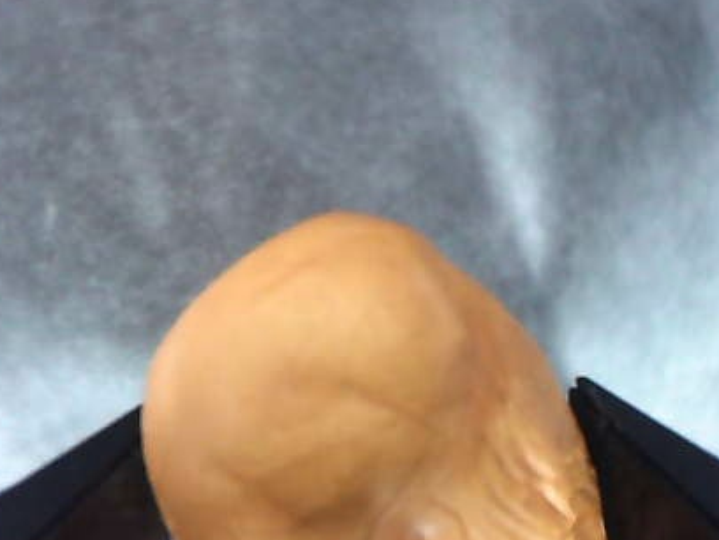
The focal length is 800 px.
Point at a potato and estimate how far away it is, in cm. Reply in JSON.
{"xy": [378, 457], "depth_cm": 9.0}
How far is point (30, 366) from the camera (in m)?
0.141
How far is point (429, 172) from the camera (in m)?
0.139
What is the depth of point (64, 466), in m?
0.099
